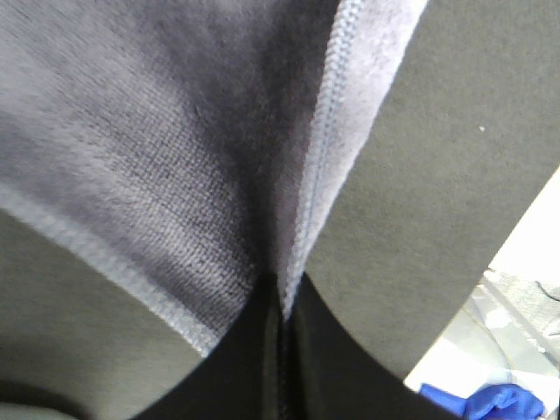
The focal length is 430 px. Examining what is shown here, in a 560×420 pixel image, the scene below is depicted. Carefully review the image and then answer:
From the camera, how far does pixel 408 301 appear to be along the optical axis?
230 mm

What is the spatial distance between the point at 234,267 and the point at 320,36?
0.259 feet

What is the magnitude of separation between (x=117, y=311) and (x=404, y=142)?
14.1cm

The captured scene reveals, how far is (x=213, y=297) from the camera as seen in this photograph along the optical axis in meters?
0.133

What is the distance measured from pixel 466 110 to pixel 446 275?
92mm

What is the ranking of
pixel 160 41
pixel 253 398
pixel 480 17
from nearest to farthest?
pixel 253 398 → pixel 160 41 → pixel 480 17

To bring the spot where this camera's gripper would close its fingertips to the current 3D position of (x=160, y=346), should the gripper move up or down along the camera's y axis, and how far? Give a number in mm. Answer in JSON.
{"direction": "down", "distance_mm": 41}

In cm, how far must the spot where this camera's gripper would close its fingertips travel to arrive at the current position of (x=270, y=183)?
4.1

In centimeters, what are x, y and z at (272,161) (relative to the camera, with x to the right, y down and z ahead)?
(-0.2, -1.0, 14.4)

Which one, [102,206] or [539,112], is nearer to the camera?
[102,206]

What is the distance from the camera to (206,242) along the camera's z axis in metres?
0.137

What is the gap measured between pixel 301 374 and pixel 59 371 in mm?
166

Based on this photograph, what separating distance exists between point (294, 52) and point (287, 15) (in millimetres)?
11

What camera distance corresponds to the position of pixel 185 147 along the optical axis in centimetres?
14.1

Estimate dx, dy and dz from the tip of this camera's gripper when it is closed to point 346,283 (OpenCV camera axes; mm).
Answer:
(34, 14, 92)

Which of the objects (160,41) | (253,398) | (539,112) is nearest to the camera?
(253,398)

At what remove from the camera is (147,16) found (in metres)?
0.129

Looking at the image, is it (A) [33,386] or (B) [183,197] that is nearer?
(B) [183,197]

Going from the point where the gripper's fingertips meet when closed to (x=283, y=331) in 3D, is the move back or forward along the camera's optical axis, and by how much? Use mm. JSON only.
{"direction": "back", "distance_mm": 20}

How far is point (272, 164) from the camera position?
0.474 ft

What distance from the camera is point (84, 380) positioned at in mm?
203

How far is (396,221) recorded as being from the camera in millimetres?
200

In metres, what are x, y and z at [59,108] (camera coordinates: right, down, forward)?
(-0.067, -0.025, 0.133)

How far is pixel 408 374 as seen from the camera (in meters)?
0.266

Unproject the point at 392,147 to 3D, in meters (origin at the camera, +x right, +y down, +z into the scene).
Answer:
(0.047, -0.018, 0.178)

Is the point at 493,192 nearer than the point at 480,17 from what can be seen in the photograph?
No

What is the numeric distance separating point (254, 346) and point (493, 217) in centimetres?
17.2
